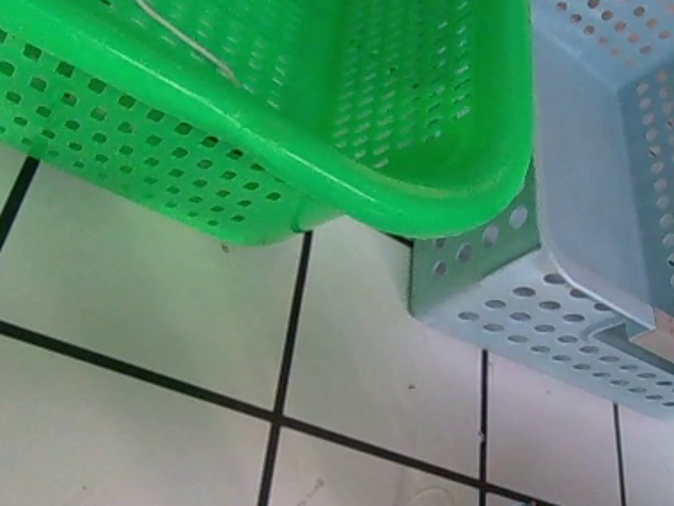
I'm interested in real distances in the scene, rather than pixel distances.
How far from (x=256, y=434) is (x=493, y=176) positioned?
0.115 m

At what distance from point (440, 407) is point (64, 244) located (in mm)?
157

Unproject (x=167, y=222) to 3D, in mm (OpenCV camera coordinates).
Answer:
(-58, -10, 252)

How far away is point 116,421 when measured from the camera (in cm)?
21.2

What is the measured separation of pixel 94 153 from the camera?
0.689 ft

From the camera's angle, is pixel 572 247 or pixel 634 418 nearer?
pixel 634 418

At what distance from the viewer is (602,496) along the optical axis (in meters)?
0.325

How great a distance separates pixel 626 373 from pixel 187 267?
20.8cm

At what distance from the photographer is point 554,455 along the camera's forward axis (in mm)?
317

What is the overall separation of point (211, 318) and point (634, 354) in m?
0.181

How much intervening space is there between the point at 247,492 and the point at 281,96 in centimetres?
16.3

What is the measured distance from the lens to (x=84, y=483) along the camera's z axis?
0.200 metres

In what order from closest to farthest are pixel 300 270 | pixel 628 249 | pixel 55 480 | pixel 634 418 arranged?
pixel 55 480 → pixel 300 270 → pixel 634 418 → pixel 628 249

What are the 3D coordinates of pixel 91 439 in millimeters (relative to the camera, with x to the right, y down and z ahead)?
(-70, 54, 206)

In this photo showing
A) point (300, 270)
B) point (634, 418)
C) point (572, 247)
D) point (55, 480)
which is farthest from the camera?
point (572, 247)

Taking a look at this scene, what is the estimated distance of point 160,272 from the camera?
24.2 cm

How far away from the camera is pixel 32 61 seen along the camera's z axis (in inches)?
6.78

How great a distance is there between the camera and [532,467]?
30.5 cm

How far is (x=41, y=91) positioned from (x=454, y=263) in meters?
0.160

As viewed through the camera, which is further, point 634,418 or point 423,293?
point 634,418

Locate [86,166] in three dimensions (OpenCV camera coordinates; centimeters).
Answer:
(-7.4, -2.6, 22.1)

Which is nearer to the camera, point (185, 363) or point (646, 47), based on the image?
point (185, 363)

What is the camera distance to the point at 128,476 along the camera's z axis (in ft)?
0.679
